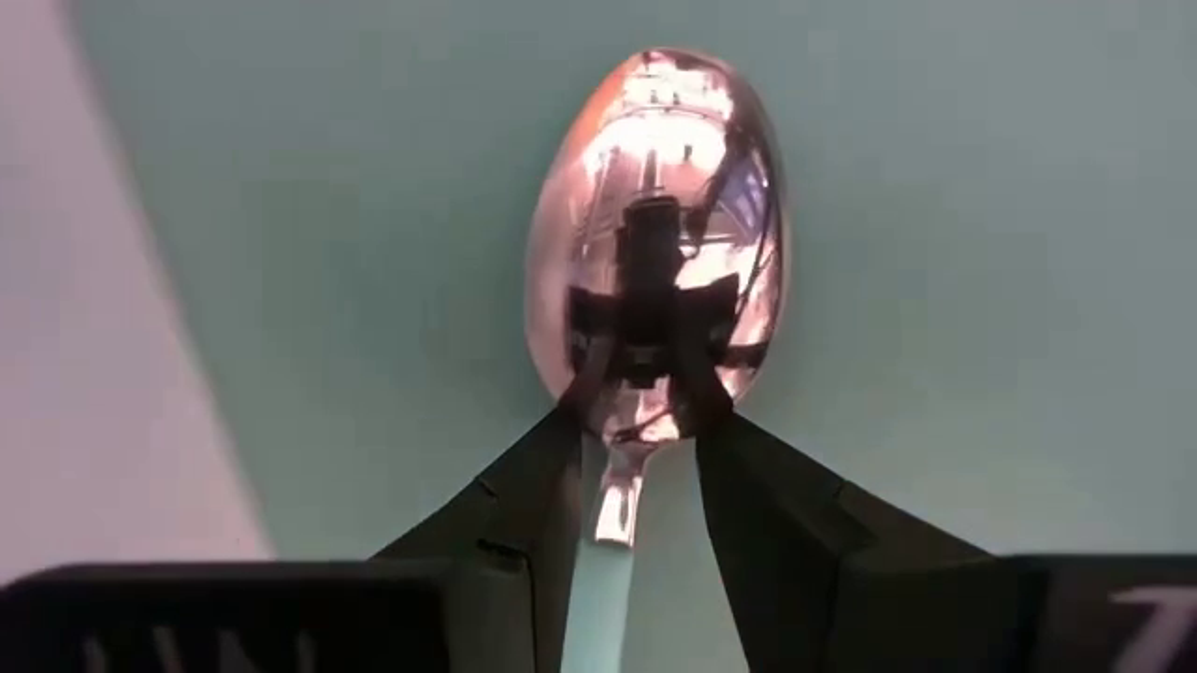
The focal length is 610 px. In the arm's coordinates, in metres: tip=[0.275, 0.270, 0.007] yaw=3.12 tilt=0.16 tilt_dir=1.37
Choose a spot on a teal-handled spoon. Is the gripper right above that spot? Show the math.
Teal-handled spoon: pixel (653, 243)
Going straight down, the gripper lands at: (655, 441)
Gap right in the image: about -0.003 m
Gap up in the image: about 0.039 m
Image right, in the arm's axes = (cos(yaw), sin(yaw)) = (cos(3.12), sin(3.12)) = (-1.000, 0.022)
Image up, in the arm's axes = (-sin(yaw), cos(yaw)) = (-0.022, -1.000)
Move = gap right * image right + gap up * image up = -0.003 * (-1.000, 0.022) + 0.039 * (-0.022, -1.000) = (0.002, -0.039) m
Target = tip + move = (0.275, 0.270) + (0.002, -0.039) = (0.277, 0.231) m
Length of the move = sqrt(0.002^2 + (-0.039)^2) = 0.039 m
Lined up (within 0.02 m)? 0.039 >= 0.02, so no
